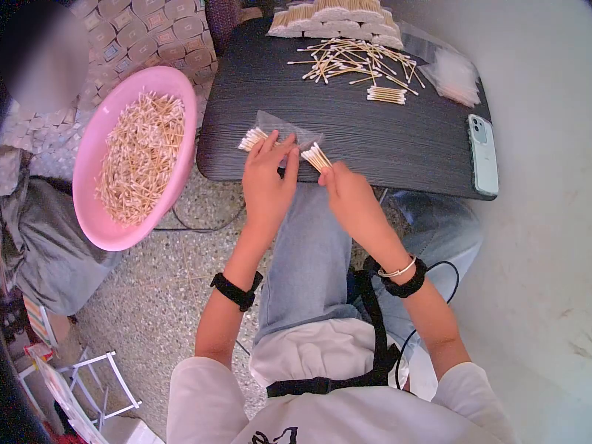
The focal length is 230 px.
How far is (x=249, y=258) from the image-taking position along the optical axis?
0.966 feet

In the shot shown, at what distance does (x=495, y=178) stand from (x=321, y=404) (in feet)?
1.651

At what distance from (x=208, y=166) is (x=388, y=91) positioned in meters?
0.332

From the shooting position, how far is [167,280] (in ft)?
2.708

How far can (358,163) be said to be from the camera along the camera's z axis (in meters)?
0.327

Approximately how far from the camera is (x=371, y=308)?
0.428m

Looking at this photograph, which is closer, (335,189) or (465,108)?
(335,189)

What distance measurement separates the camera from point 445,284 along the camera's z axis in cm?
40.0

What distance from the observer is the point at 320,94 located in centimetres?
33.2

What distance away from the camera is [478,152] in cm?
31.8

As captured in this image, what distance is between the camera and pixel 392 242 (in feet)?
0.829

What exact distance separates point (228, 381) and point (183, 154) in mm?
311

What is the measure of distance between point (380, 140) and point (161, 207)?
13.99 inches

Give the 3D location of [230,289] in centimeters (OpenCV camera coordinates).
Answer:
(-9.5, 9.3, 30.0)

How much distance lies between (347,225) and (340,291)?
19.1 cm

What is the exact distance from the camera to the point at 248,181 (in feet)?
0.954

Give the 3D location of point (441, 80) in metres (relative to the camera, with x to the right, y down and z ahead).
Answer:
(0.276, -0.297, 0.321)

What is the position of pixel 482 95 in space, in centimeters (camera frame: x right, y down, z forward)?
(39.9, -30.1, 31.7)

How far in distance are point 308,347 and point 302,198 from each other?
10.02 inches
